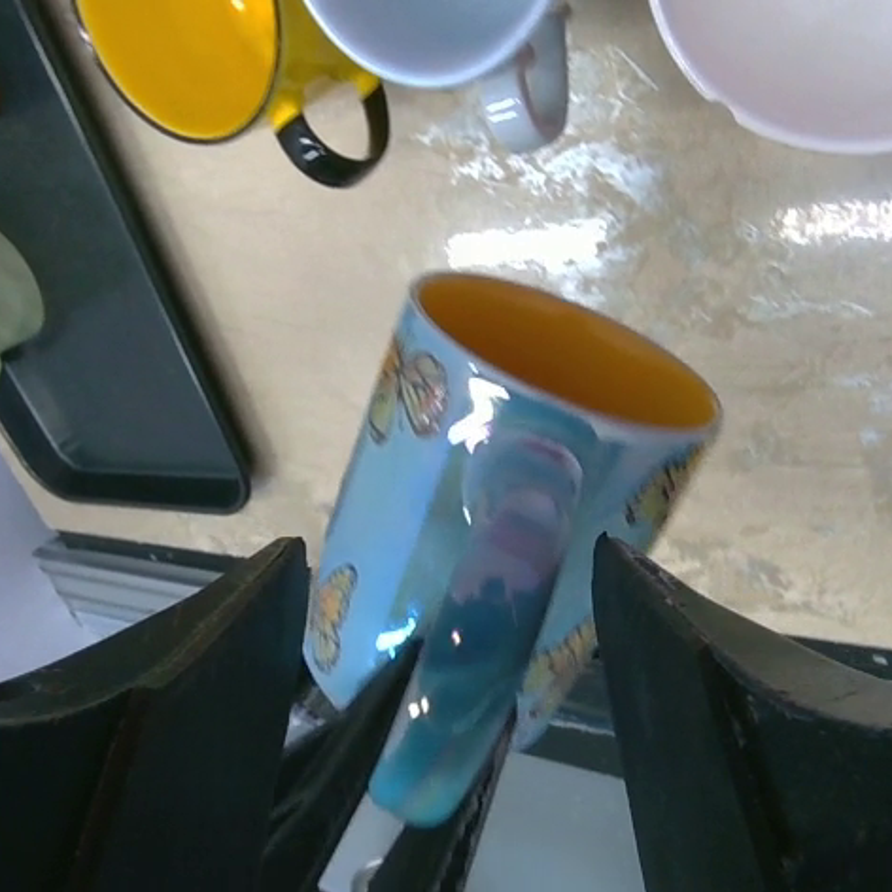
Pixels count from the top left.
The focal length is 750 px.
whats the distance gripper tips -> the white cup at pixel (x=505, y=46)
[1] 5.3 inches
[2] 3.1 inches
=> 1
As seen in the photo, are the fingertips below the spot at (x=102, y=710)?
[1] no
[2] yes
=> 1
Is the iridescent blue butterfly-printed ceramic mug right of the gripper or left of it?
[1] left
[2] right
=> 2
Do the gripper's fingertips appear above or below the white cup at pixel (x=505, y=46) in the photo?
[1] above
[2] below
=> 2
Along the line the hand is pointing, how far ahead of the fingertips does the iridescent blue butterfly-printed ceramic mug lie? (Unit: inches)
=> 0.7 inches
